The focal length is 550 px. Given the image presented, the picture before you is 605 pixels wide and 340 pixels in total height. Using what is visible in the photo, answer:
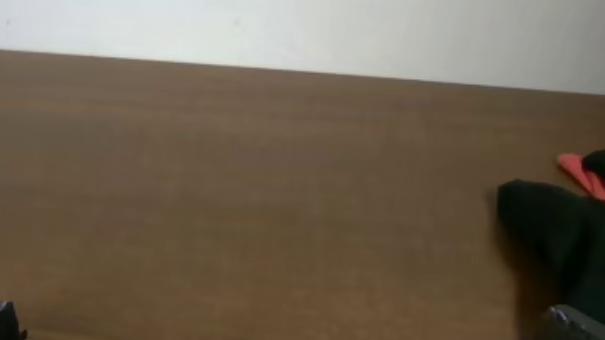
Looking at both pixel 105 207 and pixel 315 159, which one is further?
pixel 315 159

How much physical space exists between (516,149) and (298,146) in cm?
20.3

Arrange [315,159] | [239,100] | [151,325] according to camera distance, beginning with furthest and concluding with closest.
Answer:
[239,100], [315,159], [151,325]

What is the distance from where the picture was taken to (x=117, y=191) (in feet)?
1.367

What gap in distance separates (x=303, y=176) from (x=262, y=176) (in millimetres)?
33

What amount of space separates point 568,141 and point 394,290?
0.291 metres

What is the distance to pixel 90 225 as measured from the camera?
15.04 inches

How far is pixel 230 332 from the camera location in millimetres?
315

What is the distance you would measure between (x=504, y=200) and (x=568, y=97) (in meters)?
0.285

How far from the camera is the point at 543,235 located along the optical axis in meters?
0.361

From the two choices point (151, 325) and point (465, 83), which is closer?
point (151, 325)

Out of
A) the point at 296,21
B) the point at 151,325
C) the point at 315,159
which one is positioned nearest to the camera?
the point at 151,325

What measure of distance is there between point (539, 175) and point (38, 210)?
406mm

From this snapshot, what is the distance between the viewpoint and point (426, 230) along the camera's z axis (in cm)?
40.6

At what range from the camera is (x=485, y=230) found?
16.19 inches

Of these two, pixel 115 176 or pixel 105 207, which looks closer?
pixel 105 207

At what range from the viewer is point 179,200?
0.415 meters

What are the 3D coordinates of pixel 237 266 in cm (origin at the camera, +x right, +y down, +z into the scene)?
(-4.3, 6.2, 36.0)

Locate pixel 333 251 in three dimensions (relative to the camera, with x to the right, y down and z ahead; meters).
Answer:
(0.021, 0.055, 0.380)

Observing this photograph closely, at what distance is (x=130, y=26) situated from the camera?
23.92 inches

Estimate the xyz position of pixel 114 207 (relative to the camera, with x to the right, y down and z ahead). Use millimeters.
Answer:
(-139, 27, 400)

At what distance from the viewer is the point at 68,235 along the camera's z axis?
0.370 m

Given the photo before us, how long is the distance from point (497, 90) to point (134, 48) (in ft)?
1.382
